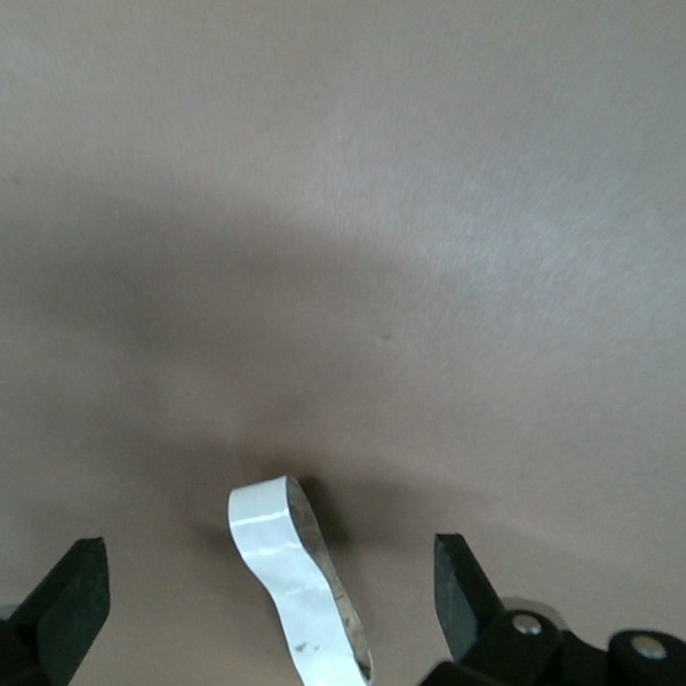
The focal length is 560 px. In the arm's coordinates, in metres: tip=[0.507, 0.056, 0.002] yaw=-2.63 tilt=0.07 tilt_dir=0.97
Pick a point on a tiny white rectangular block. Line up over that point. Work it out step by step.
Tiny white rectangular block: pixel (295, 578)
Where the gripper would land: (271, 546)
Gap right in the picture ≈ 0.008 m
Gap up in the picture ≈ -0.004 m
Picture right, in the arm's axes = (cos(yaw), sin(yaw)) = (cos(-2.63), sin(-2.63)) = (-0.872, -0.490)
Picture up, in the arm's axes = (-sin(yaw), cos(yaw)) = (0.490, -0.872)
Move = gap right × picture right + gap up × picture up = 0.008 × (-0.872, -0.490) + (-0.004) × (0.490, -0.872) = (-0.009, 0.000) m
Goal = tip + move = (0.507, 0.056) + (-0.009, 0.000) = (0.498, 0.056) m
Distance to move = √((-0.009)² + 0.000²) = 0.009 m
Lined up before the move (within 0.02 m)? 0.009 < 0.02, so yes
